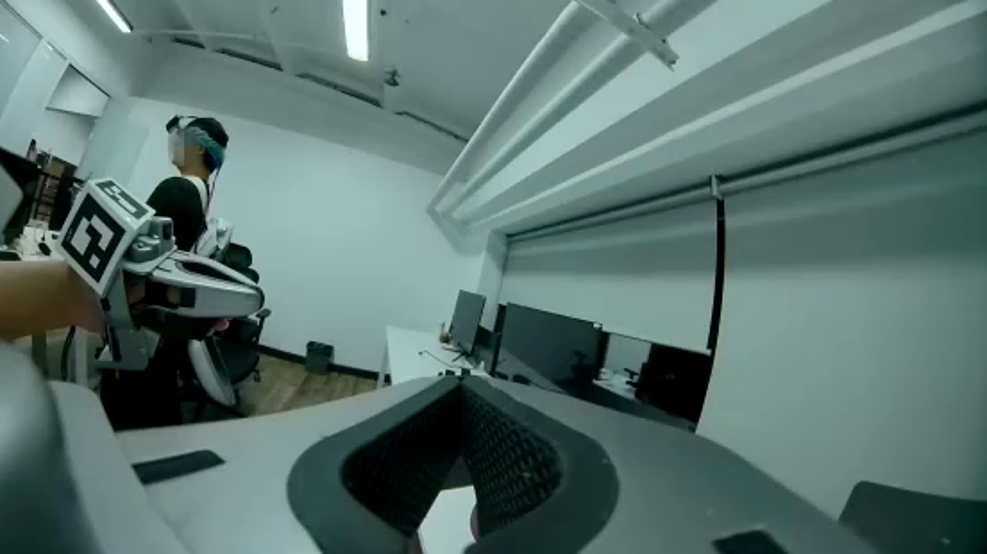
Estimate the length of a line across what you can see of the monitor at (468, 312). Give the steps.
Physical span ~ 39.9 cm
Edges: (459, 347), (473, 293)
Apparent span = sqrt((473 - 459)**2 + (347 - 293)**2) = 56 px
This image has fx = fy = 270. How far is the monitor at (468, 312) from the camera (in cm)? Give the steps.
Depth = focal length * physical span / apparent span = 270 * 39.9 / 56 = 192.4 cm
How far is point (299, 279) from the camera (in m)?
2.758
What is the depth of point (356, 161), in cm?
309.6
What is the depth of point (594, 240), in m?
1.419
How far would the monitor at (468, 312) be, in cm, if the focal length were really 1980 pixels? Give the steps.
Depth = focal length * physical span / apparent span = 1980 * 39.9 / 56 = 1410.8 cm
